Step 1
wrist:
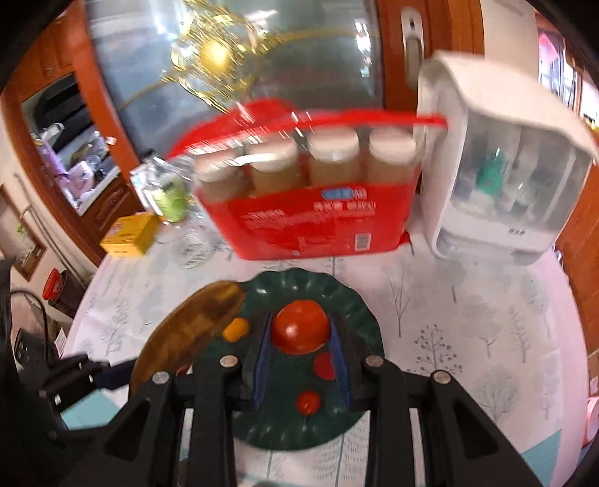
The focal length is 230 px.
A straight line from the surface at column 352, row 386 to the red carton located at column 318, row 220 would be 23 cm long.
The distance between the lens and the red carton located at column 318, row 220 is 29 cm.
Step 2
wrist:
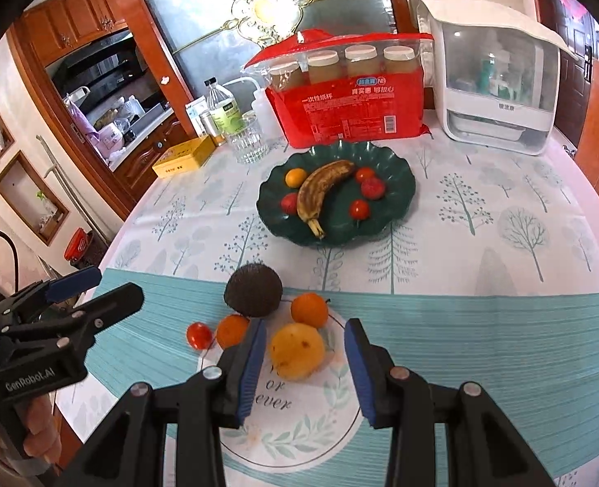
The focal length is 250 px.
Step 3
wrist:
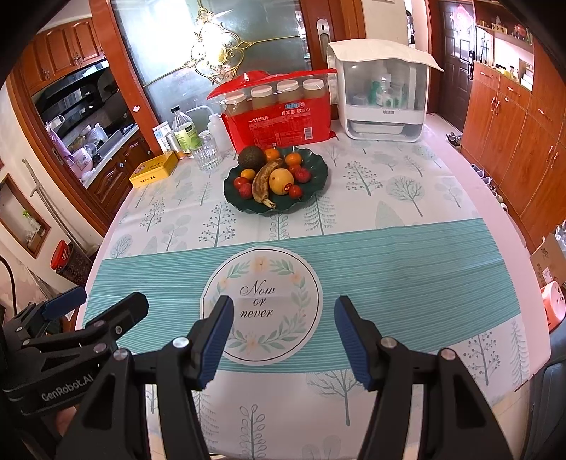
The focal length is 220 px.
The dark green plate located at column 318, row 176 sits 46 cm from the camera.
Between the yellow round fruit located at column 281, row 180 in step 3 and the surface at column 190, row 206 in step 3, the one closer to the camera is the yellow round fruit located at column 281, row 180 in step 3.
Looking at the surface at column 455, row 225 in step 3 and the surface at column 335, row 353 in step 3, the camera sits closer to the surface at column 335, row 353 in step 3.
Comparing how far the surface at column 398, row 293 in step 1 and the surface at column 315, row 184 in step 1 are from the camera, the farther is the surface at column 398, row 293 in step 1.
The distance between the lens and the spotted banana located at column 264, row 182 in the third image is 44 cm.
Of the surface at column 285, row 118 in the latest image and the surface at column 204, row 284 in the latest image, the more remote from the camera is the surface at column 285, row 118 in the latest image.
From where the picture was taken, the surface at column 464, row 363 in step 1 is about 22 cm away.
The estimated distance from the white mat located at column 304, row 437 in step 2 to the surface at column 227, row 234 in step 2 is 32 cm.
